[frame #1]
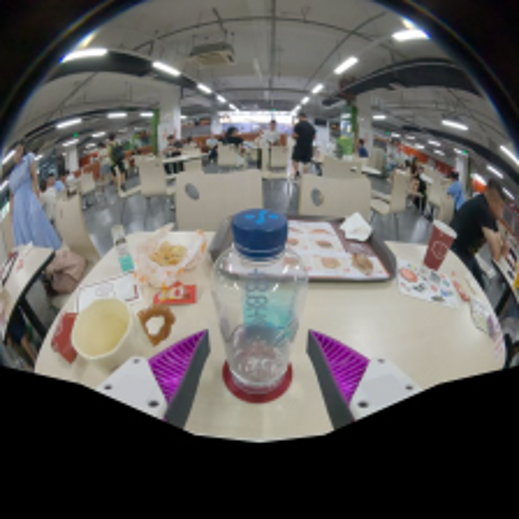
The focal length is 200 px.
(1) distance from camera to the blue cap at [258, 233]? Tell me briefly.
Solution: The blue cap at [258, 233] sits about 3.7 inches away.
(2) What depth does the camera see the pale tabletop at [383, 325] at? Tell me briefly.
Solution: It's roughly 11.3 inches from the lens.
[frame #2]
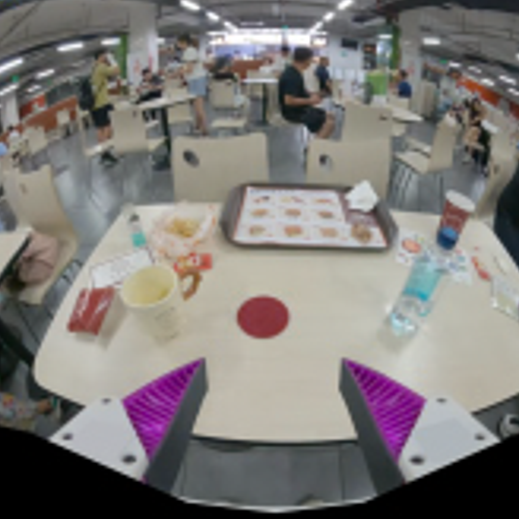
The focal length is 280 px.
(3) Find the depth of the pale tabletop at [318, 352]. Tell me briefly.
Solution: Maybe 16.5 inches.
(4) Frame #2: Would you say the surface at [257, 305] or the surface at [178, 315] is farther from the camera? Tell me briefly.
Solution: The surface at [257, 305].
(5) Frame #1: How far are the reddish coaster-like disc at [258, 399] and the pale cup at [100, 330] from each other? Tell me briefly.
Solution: About 8.5 inches apart.
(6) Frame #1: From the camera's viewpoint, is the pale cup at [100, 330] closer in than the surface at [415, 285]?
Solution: Yes.
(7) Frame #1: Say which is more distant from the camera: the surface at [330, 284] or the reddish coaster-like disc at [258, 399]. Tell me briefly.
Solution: The farther one is the surface at [330, 284].
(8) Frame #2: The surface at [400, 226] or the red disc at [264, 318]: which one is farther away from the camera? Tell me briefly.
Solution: The surface at [400, 226] is further.
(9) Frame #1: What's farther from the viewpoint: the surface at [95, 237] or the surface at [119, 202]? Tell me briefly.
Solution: The surface at [119, 202] lies farther out.
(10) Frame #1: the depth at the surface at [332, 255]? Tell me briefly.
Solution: Roughly 17.5 inches from the viewpoint.
